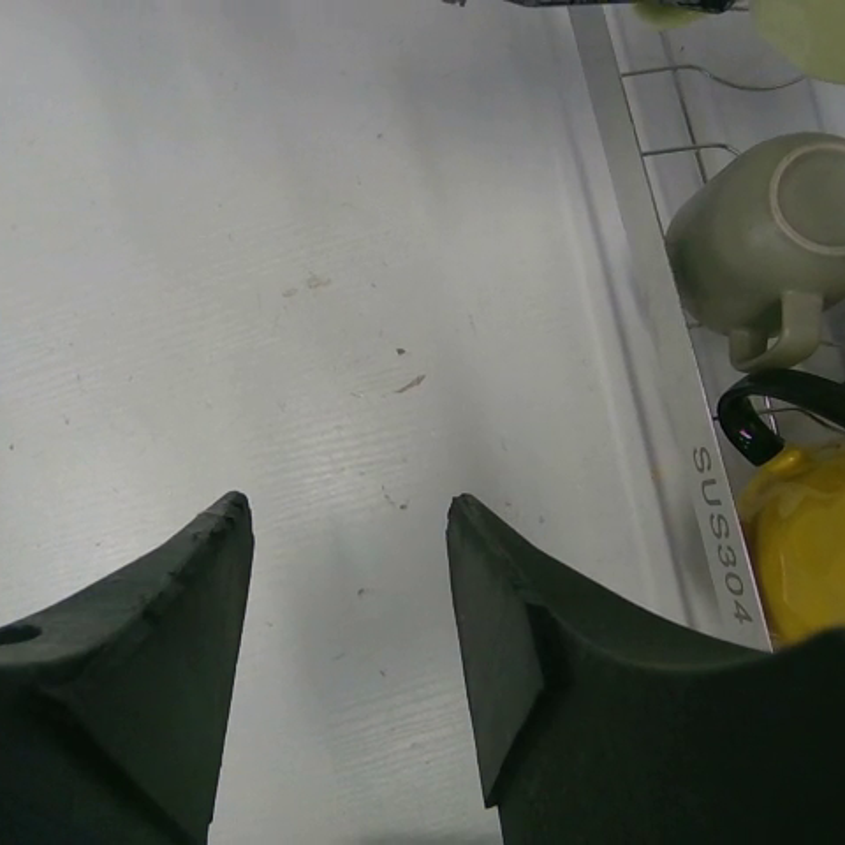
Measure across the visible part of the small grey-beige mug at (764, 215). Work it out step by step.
Real size ≈ 6.1 cm
Edges: (723, 168), (840, 300)
Size in the image = sqrt((840 - 723)^2 + (300 - 168)^2) = 176 px
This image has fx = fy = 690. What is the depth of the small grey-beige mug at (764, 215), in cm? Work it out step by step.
Depth = focal length * real size / size in the image = 690 * 6.1 / 176 = 23.9 cm
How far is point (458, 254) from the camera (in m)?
0.329
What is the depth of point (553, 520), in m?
0.311
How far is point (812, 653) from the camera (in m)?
0.037
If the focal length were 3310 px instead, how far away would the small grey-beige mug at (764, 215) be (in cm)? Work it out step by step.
Depth = focal length * real size / size in the image = 3310 * 6.1 / 176 = 114.7 cm
